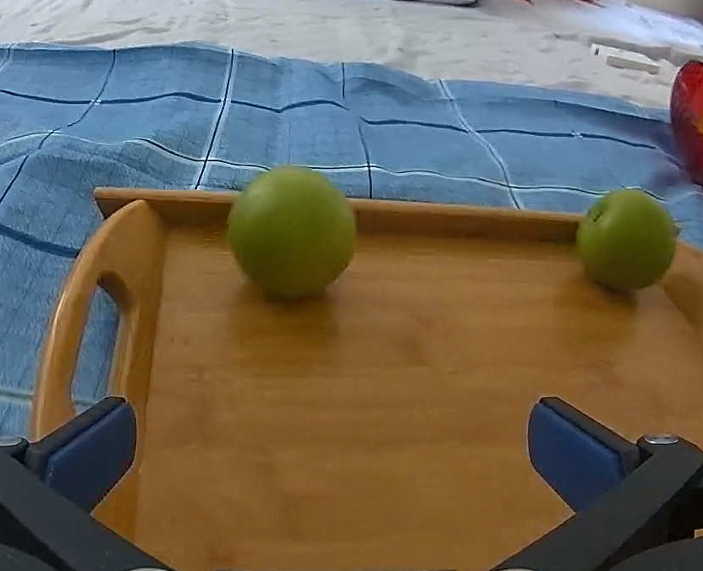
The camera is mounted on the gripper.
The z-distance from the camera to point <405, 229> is 0.365 m.
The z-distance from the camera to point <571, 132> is 0.564 m.
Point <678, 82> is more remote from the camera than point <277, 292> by 0.239 m.
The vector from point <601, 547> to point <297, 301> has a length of 0.246 m.
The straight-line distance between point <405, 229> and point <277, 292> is 0.103 m.
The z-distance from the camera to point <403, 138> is 0.487 m.
